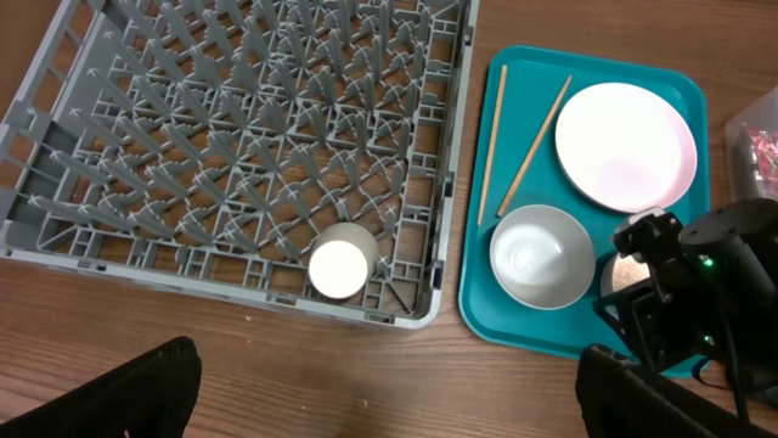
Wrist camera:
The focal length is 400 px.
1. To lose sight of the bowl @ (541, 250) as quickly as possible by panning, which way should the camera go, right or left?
left
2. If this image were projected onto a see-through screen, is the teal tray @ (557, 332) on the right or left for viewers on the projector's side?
right
